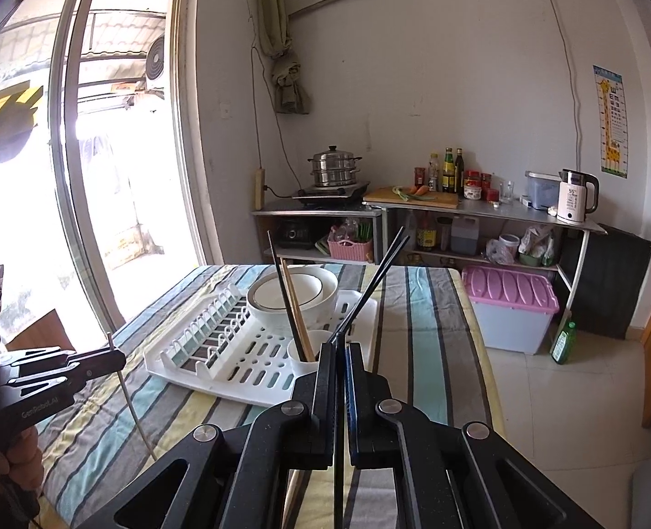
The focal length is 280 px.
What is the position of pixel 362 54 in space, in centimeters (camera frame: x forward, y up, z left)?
(133.8, 127.9, -20.4)

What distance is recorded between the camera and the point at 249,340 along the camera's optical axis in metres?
0.45

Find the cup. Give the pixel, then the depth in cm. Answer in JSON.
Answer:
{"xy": [300, 351], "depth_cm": 33.7}

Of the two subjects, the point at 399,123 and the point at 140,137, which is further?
the point at 140,137

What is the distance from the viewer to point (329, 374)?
0.312ft

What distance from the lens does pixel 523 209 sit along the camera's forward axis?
1.08m

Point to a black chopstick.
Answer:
(338, 477)

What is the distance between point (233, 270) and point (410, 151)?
1237 mm

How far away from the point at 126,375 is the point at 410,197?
3.992 ft

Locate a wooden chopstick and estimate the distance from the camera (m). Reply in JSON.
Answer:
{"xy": [297, 313], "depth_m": 0.361}

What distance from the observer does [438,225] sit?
145.7 centimetres

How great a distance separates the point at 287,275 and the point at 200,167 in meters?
1.10

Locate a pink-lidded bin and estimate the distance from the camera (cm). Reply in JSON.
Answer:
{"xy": [512, 313], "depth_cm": 107.4}

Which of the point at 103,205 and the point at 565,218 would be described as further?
the point at 103,205

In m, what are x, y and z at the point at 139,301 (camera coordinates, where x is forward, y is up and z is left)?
(2.167, -0.310, 1.719)

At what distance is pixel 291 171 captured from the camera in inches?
69.33

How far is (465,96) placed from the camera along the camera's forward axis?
1206 millimetres

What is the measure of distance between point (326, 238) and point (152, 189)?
236.2cm

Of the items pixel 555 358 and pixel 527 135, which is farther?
pixel 527 135

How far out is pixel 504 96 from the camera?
3.599 ft

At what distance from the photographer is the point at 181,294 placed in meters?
0.65
